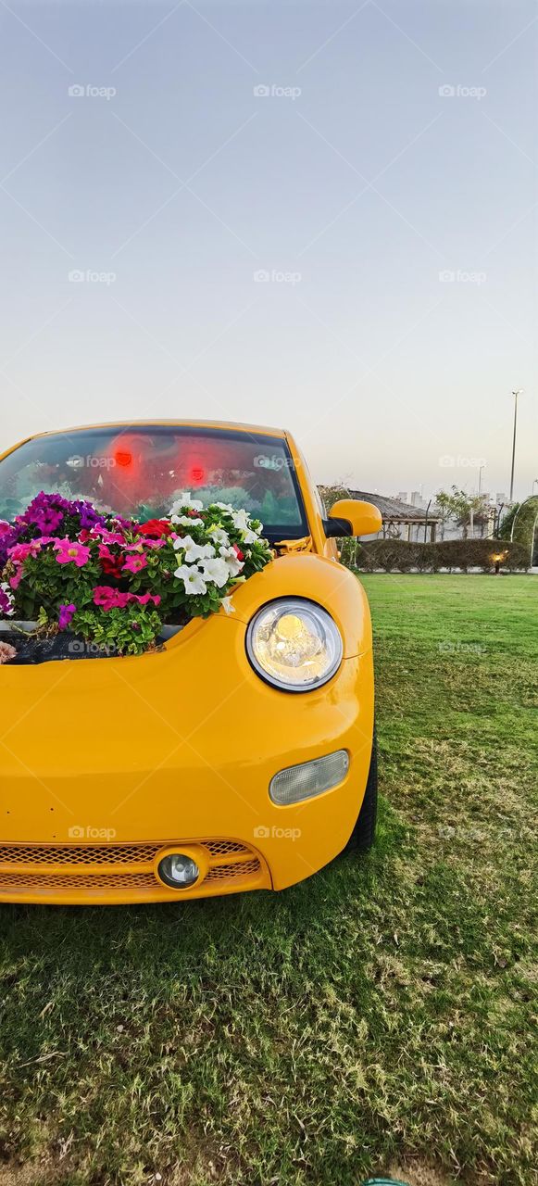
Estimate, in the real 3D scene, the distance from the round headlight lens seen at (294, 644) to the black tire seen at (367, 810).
around 0.68 m

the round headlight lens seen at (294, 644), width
around 0.24 m

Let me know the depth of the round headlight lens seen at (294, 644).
around 1.80 m

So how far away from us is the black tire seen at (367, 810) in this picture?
around 2.17 m

